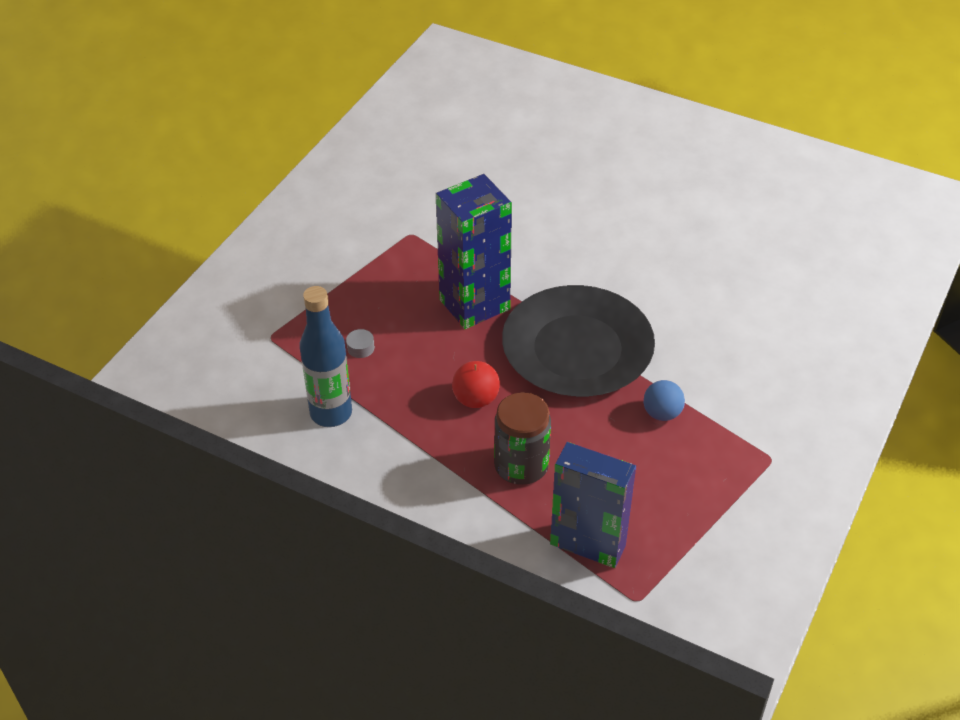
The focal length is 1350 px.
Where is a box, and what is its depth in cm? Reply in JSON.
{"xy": [591, 504], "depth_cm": 163.5}
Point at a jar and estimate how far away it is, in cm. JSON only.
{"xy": [522, 438], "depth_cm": 172.8}
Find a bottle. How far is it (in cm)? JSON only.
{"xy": [324, 363], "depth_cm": 177.4}
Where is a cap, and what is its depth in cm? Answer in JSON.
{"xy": [360, 343], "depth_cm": 194.9}
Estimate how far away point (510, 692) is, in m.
1.255
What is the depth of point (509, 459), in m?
1.759
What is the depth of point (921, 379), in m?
2.910
